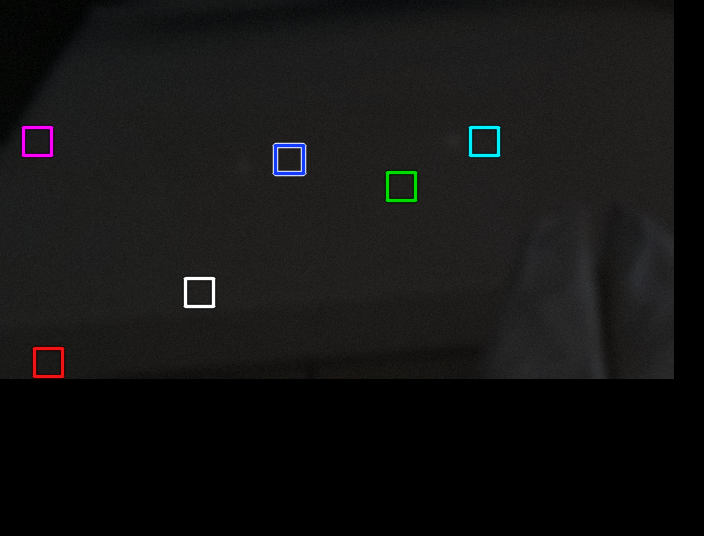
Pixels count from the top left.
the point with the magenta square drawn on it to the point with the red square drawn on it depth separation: 105mm
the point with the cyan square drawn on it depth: 417mm
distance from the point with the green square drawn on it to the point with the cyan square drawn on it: 53mm
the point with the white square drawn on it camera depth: 370mm
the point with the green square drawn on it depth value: 400mm
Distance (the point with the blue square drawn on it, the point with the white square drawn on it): 96mm
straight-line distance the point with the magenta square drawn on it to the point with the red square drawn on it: 150mm
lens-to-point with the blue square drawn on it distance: 436mm
